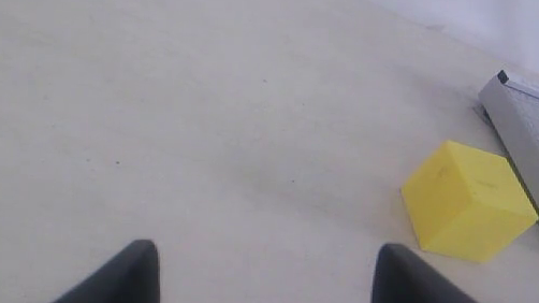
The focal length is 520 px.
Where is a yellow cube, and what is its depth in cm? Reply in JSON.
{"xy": [468, 206], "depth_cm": 35.3}
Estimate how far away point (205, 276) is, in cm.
29.5
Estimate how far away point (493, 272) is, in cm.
40.7
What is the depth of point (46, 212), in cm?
28.1
